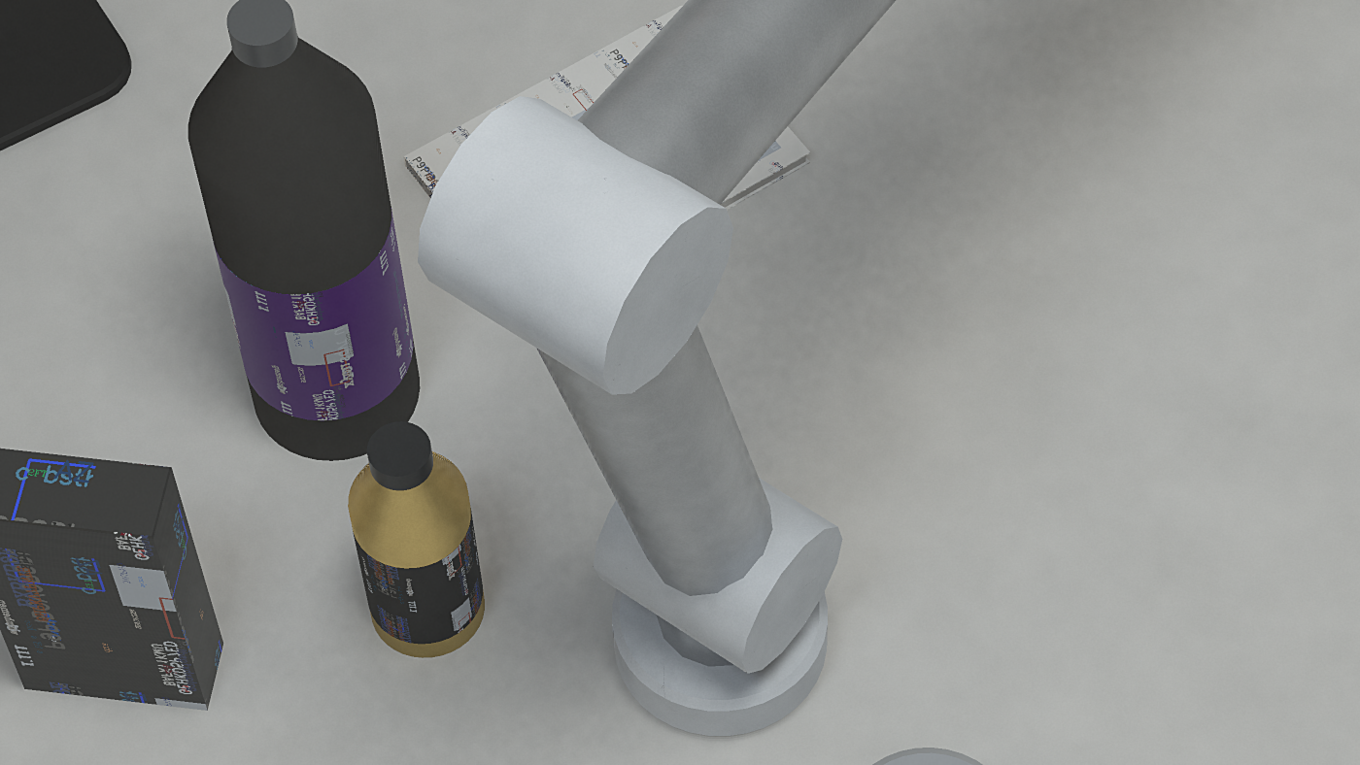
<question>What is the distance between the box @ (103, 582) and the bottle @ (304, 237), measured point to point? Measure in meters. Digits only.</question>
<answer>0.19</answer>
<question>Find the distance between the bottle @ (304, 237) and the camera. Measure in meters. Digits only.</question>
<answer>1.57</answer>
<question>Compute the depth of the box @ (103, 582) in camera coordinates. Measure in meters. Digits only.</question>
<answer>1.56</answer>
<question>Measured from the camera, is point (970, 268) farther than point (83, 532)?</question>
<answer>Yes</answer>
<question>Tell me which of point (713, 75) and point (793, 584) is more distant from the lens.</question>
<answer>point (793, 584)</answer>
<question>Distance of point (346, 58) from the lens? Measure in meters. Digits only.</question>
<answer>1.88</answer>
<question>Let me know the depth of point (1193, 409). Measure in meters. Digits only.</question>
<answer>1.74</answer>
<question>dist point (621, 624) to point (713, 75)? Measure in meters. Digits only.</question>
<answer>0.43</answer>
